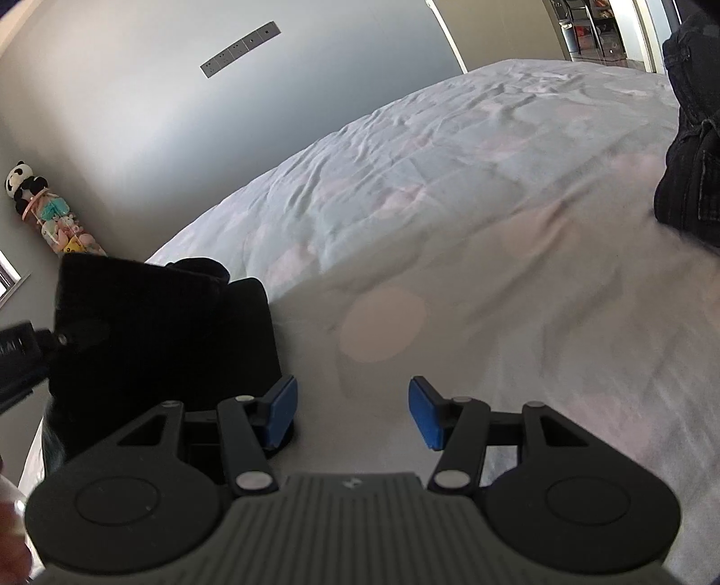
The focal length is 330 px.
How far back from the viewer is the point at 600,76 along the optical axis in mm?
422

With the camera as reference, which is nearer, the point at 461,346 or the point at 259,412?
the point at 259,412

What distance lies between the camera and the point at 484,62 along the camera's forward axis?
4.386 feet

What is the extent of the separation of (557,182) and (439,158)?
188mm

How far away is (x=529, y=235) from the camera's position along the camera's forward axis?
24.2 cm

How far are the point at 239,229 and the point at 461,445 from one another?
2.098ft

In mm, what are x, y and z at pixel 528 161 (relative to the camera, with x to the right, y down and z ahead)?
(187, -157, 312)

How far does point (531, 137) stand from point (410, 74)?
4.794 feet

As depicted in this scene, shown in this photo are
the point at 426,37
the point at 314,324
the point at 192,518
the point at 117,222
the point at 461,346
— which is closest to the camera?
the point at 192,518

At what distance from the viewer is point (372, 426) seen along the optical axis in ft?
0.652

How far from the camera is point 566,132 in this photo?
319mm

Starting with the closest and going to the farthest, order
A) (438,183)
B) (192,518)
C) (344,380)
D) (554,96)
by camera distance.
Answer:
(192,518) < (344,380) < (438,183) < (554,96)

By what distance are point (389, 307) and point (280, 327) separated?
0.115 meters

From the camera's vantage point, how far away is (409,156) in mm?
468

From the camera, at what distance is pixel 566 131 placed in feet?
1.051

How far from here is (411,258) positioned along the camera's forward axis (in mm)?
295

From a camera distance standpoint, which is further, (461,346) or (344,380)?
(344,380)

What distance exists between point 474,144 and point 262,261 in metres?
0.335

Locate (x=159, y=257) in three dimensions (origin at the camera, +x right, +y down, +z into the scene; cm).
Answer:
(-61.8, -14.5, 89.9)

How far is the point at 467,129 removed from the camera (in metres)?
0.449

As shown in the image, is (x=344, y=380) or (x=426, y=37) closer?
(x=344, y=380)

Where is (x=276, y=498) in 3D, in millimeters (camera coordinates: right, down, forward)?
(-15, 35, 51)

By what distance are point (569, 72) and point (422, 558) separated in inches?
33.25
